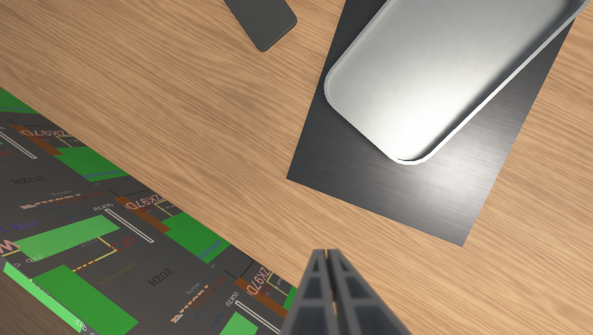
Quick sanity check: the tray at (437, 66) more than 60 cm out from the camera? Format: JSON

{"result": false}

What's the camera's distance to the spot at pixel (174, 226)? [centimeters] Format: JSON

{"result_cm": 60.0}

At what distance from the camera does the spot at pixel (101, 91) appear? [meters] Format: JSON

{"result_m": 0.475}

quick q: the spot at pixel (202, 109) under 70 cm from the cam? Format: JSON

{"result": true}

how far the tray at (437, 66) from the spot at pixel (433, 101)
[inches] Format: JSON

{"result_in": 1.7}

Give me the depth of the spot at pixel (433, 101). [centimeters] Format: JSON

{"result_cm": 35.4}

